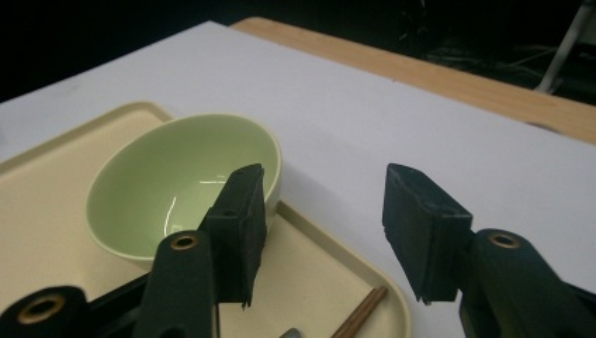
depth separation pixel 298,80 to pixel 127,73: 2.8 inches
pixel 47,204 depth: 10.7 inches
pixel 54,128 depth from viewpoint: 14.5 inches
